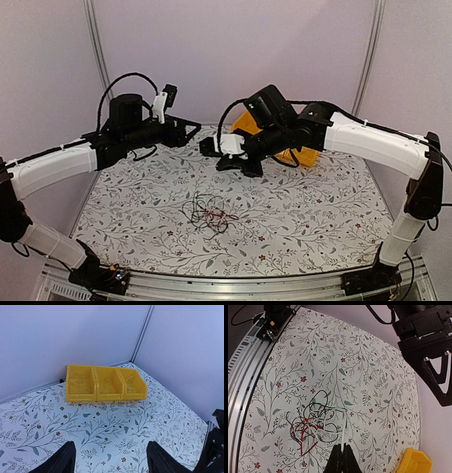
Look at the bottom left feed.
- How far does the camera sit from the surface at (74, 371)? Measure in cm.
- Approximately 54.4 cm.
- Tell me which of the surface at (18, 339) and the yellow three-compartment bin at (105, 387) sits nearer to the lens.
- Looks like the surface at (18, 339).
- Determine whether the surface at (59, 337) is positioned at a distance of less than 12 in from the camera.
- no
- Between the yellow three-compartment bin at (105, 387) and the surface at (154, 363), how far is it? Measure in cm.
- 43.0 cm or so.
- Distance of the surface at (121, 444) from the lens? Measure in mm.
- Around 381 mm.
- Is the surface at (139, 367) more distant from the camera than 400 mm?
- yes
